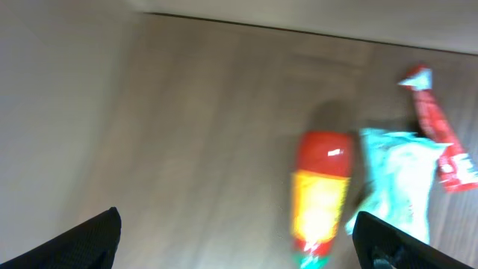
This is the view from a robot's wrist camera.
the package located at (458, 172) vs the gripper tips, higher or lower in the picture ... higher
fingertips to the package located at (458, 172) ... 0.315 m
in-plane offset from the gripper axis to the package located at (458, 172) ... 0.255 m to the right, 0.084 m down
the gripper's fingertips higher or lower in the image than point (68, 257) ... higher
